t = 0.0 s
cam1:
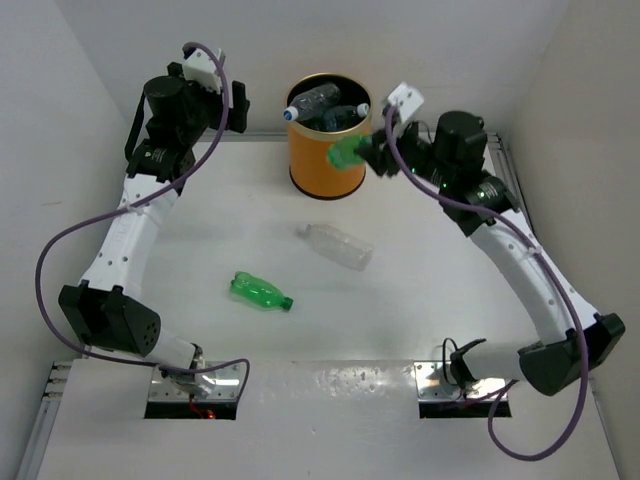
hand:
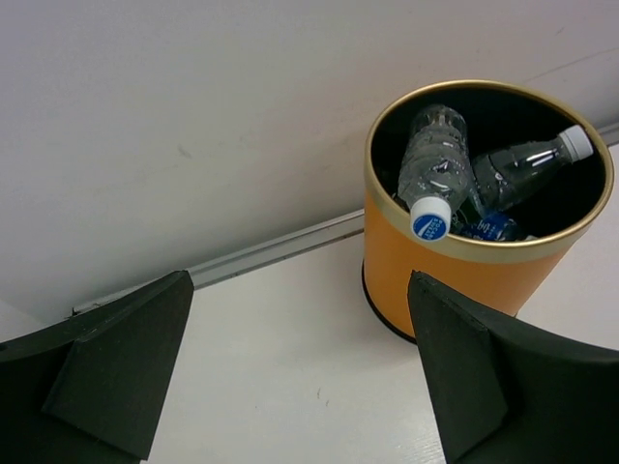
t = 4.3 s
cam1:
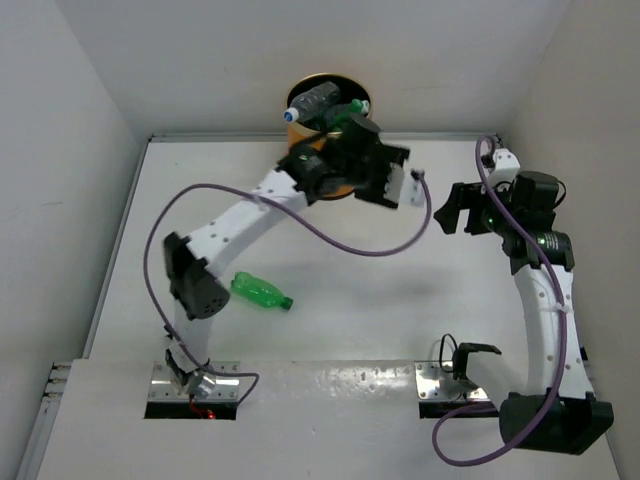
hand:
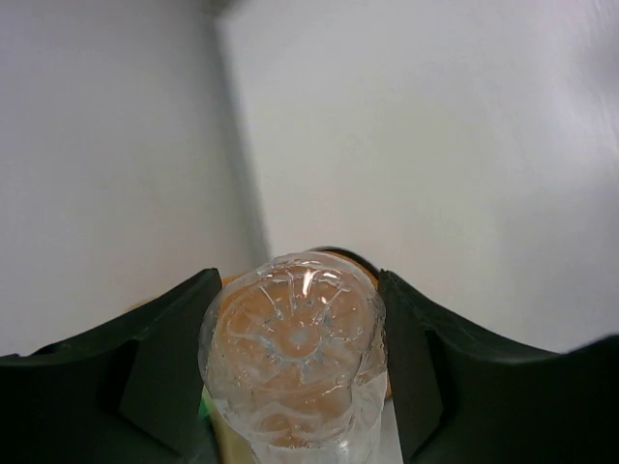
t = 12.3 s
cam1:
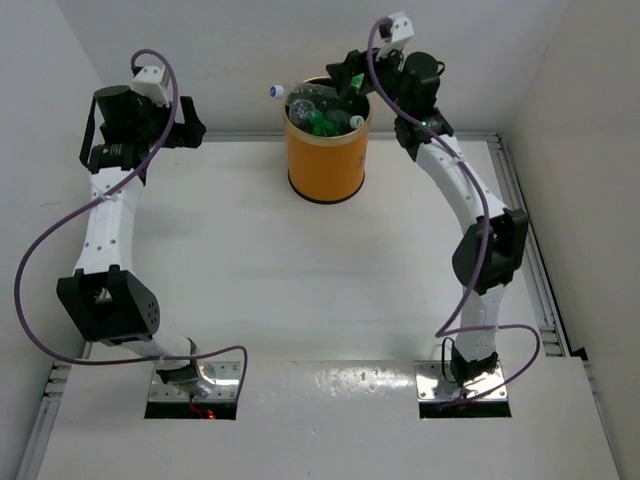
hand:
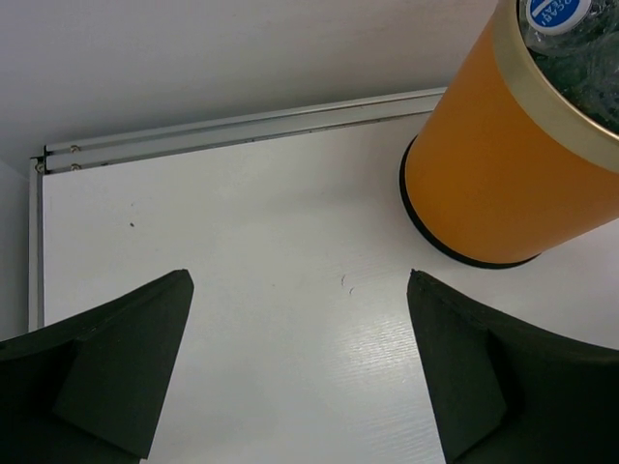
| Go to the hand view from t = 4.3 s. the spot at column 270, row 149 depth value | 60.3 cm |
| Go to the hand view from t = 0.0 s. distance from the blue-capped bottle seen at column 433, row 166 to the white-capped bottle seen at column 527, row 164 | 11.6 cm |
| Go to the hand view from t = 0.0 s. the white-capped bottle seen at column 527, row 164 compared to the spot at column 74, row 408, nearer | the spot at column 74, row 408 |
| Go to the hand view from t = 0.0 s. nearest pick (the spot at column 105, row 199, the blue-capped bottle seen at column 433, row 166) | the blue-capped bottle seen at column 433, row 166 |
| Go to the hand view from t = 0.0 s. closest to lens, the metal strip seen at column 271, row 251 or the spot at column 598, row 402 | the spot at column 598, row 402 |
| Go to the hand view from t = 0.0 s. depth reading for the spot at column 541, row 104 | 39.8 cm |
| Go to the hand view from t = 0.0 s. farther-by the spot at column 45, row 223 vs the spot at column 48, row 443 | 45.4 cm |
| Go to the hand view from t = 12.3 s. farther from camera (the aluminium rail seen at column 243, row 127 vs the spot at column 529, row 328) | the aluminium rail seen at column 243, row 127 |
